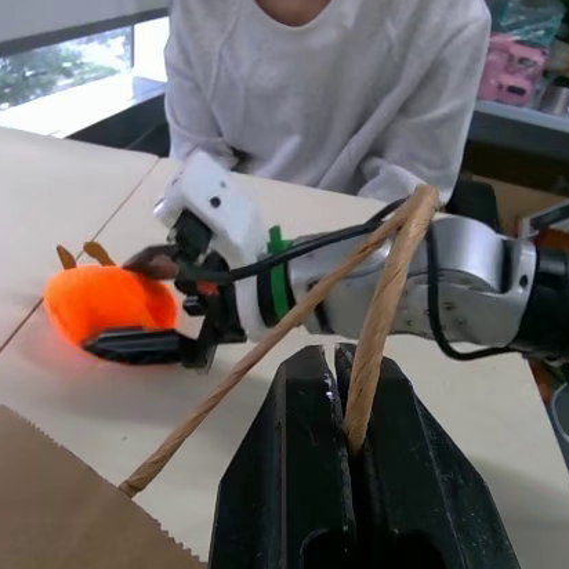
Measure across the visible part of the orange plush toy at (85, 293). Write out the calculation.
True span: about 7.1 cm
Edge pixels: (45, 301), (152, 280)
Span in the image = sqrt((152 - 45)^2 + (301 - 280)^2) = 109 px
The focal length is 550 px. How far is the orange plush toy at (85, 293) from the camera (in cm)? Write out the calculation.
Distance from the camera = focal length * true span / span in the image = 550 * 7.1 / 109 = 35.8 cm
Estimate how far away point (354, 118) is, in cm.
76.8
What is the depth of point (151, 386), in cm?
34.9
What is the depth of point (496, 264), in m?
0.274
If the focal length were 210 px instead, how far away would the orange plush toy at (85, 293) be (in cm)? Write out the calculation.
Distance from the camera = focal length * true span / span in the image = 210 * 7.1 / 109 = 13.7 cm
